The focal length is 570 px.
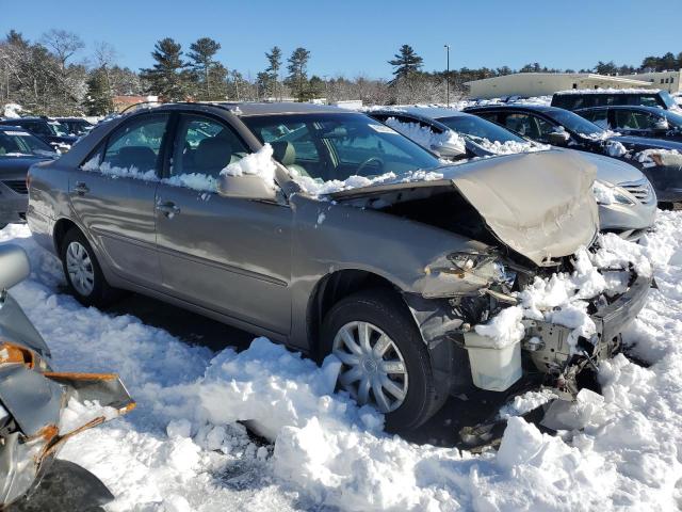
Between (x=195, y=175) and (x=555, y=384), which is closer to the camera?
(x=555, y=384)

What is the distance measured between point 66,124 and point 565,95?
14997mm

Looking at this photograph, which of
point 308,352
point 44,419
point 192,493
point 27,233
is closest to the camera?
point 44,419

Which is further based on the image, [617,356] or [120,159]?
[120,159]

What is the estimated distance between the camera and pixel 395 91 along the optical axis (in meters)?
60.5

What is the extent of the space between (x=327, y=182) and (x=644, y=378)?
7.17ft

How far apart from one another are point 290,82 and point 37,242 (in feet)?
201

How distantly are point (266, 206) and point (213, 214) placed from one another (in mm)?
439

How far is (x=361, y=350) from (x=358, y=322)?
16 cm

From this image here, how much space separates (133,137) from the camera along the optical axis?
14.5 ft

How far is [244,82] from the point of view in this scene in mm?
45938

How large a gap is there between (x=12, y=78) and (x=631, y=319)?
5642cm

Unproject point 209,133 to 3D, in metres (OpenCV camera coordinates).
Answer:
(-0.89, -0.82, 3.86)

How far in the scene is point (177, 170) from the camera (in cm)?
395

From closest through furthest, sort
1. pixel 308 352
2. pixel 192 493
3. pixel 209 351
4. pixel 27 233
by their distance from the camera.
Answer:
pixel 192 493
pixel 308 352
pixel 209 351
pixel 27 233

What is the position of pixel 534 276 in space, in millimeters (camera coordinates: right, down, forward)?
(1004, 108, 2963)

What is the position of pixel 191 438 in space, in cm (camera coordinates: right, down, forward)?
(-79, 96, 299)

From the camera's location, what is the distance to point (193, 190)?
3.76 m

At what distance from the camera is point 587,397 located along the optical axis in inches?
126

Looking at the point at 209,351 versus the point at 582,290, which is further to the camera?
the point at 209,351

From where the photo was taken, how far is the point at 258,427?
307 centimetres

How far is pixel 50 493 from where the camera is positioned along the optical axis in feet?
8.23

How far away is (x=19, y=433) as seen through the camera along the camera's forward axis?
1997mm
